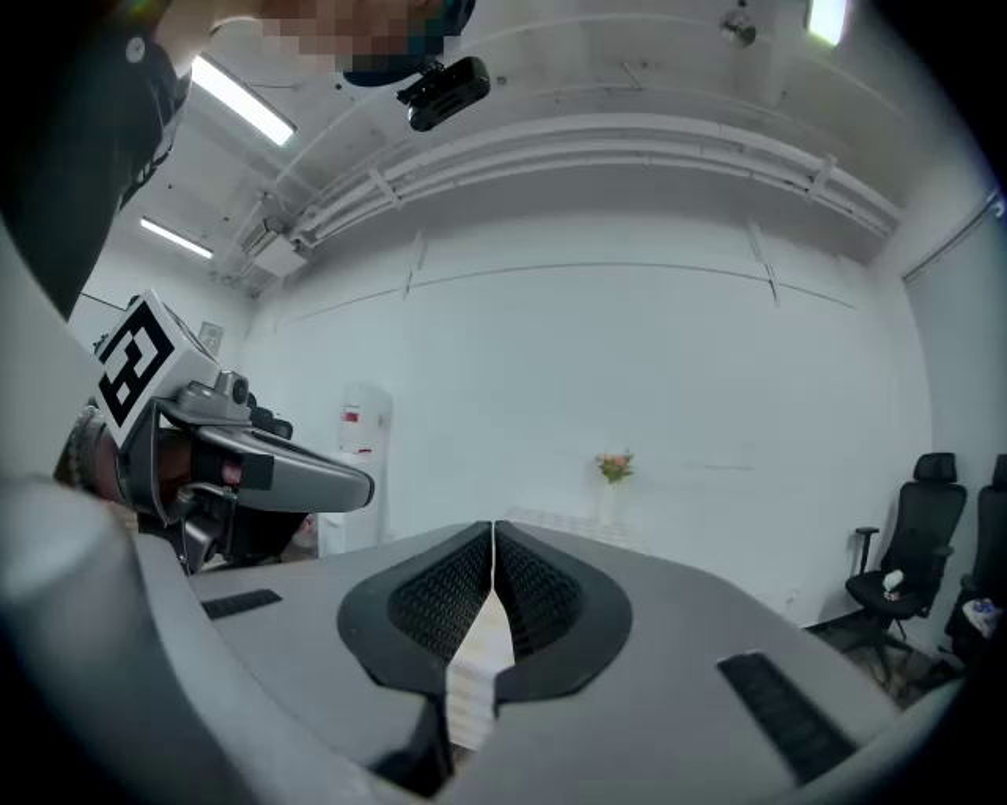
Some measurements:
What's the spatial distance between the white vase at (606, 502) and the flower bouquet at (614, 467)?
Somewhere around 17.2 cm.
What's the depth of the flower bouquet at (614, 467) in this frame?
I'd estimate 90.8 cm.
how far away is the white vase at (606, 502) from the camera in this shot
I'd say 94.4 cm.
